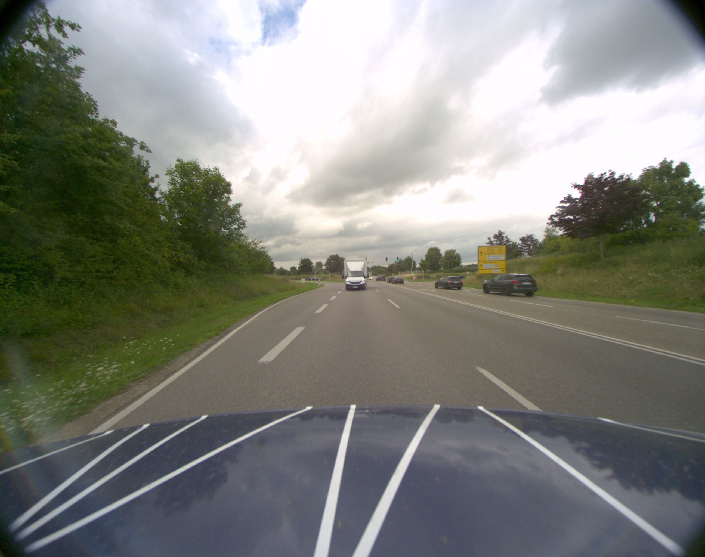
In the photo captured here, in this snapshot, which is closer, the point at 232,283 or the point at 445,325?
the point at 445,325

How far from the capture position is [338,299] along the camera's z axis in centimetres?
1756

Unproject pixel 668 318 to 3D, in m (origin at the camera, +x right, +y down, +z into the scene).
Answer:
(11.69, 1.37, 9.19)

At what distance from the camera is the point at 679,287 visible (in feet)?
44.4

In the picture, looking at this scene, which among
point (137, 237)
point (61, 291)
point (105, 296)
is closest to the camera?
point (61, 291)

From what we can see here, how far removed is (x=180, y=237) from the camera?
17938 mm

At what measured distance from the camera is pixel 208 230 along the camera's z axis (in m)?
18.8

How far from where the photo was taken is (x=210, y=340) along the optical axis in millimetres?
6784

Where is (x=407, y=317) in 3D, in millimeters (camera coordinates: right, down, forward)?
(2086, 1394, 9584)

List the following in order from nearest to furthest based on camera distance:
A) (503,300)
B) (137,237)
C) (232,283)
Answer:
(137,237) → (503,300) → (232,283)

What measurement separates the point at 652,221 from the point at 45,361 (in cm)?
4632

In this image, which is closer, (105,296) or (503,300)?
(105,296)

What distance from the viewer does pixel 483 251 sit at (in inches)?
1341

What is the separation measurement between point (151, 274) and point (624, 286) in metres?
28.7

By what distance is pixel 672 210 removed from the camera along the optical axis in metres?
23.4

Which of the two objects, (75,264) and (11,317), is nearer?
(11,317)

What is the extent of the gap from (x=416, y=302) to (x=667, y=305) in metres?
12.6

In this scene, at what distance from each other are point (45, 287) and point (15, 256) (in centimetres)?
108

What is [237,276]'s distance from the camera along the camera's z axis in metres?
24.3

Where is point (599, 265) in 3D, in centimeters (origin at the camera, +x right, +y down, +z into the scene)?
(2095, -136, 2112)

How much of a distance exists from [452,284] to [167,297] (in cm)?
2361

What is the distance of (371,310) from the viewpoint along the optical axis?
11.6 metres

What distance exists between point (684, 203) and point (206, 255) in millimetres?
43789
